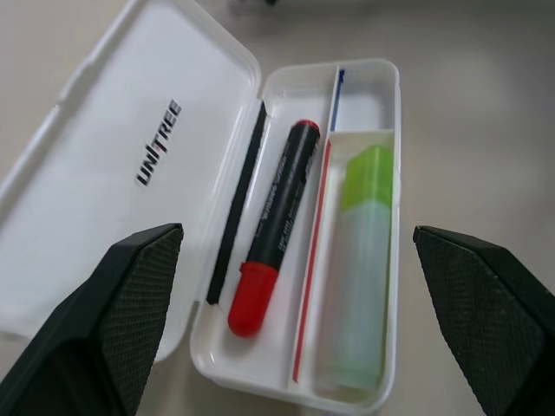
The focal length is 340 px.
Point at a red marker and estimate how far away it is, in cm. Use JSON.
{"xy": [261, 268], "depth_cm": 14.5}
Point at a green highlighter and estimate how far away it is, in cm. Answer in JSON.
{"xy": [351, 363], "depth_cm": 11.9}
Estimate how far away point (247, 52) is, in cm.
20.1
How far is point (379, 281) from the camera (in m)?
0.132
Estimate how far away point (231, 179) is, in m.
0.175
